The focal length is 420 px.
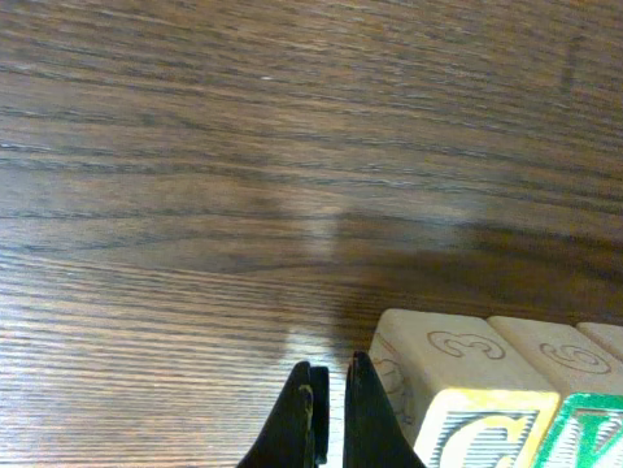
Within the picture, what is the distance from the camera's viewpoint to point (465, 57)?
89 millimetres

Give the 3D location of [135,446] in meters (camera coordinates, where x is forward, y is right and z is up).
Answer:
(0.106, -0.044, -0.053)

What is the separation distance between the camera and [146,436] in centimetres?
10.5

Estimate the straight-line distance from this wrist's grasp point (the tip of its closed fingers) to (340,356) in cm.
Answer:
1.5

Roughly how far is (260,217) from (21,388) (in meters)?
0.07

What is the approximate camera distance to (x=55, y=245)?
86 millimetres

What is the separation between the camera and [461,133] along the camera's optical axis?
0.09m

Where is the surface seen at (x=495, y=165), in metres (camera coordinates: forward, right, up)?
(0.098, 0.043, 0.016)

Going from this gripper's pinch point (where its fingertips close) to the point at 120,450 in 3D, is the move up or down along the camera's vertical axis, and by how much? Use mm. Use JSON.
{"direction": "down", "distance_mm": 20}

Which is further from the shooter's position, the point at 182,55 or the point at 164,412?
the point at 164,412

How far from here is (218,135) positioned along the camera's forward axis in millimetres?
85

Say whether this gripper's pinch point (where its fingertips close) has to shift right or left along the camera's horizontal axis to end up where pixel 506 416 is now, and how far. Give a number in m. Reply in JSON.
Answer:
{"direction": "right", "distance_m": 0.038}

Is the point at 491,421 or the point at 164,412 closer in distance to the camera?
the point at 491,421

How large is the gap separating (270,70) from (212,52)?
0.01 meters

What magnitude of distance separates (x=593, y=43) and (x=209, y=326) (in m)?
0.11

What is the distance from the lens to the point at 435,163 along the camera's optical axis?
0.10 metres

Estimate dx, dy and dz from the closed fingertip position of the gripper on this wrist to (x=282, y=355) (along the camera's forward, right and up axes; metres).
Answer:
(0.010, -0.008, 0.004)

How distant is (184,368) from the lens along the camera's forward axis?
0.331 feet

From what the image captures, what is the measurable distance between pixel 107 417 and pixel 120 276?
3.8cm

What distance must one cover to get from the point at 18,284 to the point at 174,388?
1.61 inches

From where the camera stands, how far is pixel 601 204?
0.350 ft

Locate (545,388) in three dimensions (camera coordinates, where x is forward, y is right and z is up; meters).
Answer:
(0.086, 0.049, -0.032)

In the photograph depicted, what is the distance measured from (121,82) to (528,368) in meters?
0.10

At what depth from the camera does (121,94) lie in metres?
0.08
